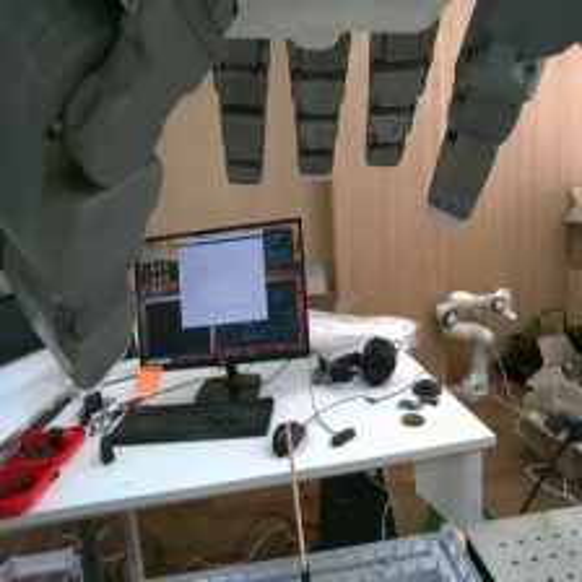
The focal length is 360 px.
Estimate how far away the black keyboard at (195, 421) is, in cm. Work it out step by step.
True size ~ 43.2 cm
Opposite edges: (114, 427), (267, 417)
Size in pixels = sqrt((267 - 114)**2 + (427 - 417)**2) = 153 px
Depth = focal length * true size / size in pixels = 360 * 43.2 / 153 = 101.6 cm
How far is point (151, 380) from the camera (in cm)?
109.2
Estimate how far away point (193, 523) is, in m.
1.807
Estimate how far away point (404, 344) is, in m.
1.199
